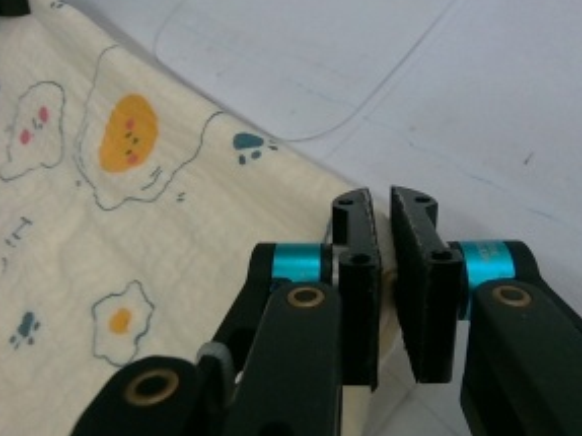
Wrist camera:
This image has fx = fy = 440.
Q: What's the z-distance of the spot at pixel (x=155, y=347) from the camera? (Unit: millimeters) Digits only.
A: 143
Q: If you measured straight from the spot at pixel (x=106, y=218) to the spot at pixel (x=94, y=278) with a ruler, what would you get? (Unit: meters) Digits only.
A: 0.026
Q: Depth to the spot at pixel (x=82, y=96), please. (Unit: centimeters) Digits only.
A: 23.1
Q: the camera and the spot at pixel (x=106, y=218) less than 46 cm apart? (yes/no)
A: yes
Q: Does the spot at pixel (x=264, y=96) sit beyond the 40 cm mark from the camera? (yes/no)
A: no
